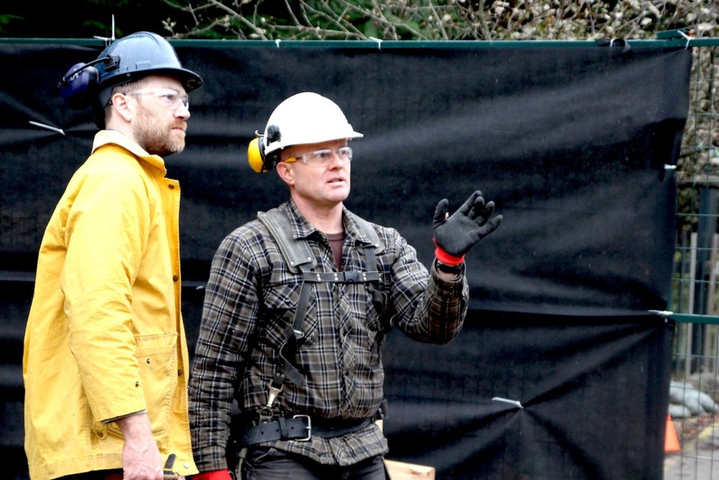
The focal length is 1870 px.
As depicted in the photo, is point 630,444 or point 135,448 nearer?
point 135,448

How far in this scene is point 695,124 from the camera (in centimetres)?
877

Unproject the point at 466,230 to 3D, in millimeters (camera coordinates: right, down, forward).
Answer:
(358, -31, 6277)

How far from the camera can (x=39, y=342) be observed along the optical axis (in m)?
5.63

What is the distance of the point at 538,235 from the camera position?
9.27 meters

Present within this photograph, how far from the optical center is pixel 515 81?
927 cm

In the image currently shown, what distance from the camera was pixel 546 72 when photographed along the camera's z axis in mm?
9180

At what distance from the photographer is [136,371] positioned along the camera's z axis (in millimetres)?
5340

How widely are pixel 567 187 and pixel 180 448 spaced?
3698mm

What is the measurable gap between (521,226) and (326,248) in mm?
2595

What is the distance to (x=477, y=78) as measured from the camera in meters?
9.34

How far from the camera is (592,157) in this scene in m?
9.10

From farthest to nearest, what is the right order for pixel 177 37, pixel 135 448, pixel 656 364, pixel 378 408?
pixel 177 37
pixel 656 364
pixel 378 408
pixel 135 448

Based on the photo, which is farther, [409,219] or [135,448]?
[409,219]

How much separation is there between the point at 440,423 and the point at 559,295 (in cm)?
93

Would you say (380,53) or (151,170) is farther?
(380,53)

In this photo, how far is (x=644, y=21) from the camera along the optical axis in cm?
1291

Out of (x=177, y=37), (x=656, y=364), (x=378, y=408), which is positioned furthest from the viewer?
(x=177, y=37)

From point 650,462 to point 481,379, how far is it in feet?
3.23

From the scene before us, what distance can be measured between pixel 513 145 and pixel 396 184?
2.17 feet

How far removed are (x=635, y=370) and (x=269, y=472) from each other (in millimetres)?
2985

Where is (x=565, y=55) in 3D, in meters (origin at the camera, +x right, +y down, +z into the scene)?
(1.00, -0.90, 9.13)

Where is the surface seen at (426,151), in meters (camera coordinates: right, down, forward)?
(0.34, -0.45, 9.47)
